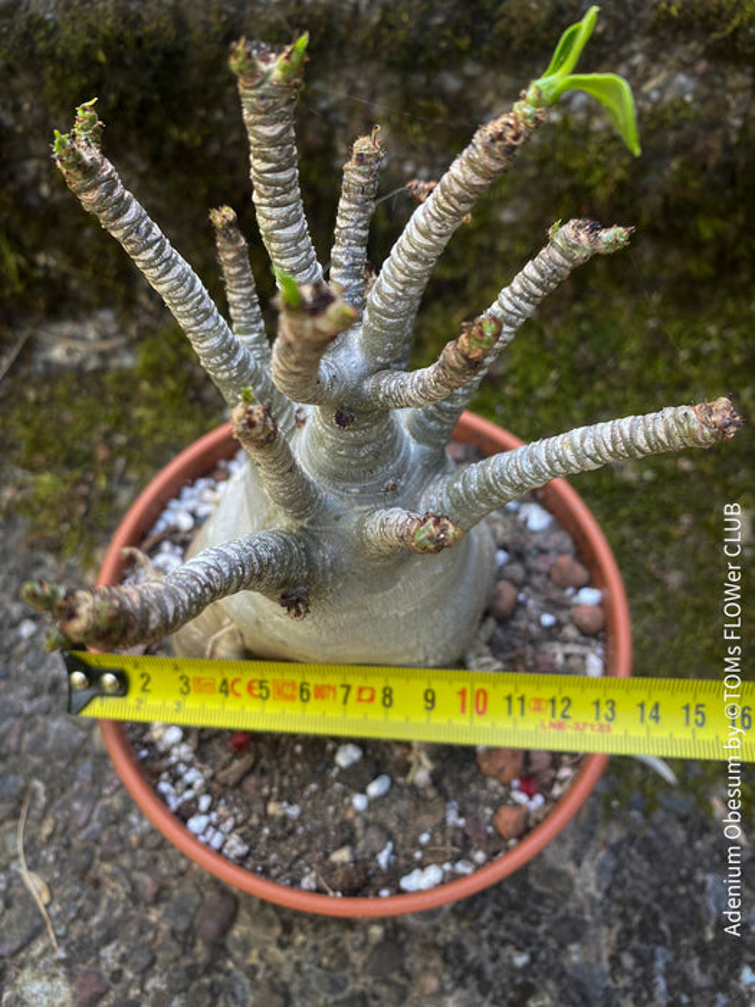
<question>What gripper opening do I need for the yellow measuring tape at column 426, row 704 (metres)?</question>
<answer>That'd be about 0.018 metres.</answer>
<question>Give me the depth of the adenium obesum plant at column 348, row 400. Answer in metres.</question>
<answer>It's about 0.249 metres away.</answer>
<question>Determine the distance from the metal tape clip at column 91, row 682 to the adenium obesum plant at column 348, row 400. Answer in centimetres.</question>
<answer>Around 11.7 centimetres.</answer>
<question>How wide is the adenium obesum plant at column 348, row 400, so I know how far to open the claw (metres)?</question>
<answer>My estimate is 0.145 metres.</answer>
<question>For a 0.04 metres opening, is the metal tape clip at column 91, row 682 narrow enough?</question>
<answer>yes</answer>
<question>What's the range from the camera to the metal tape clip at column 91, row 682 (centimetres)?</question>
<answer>Looks like 31.8 centimetres.</answer>
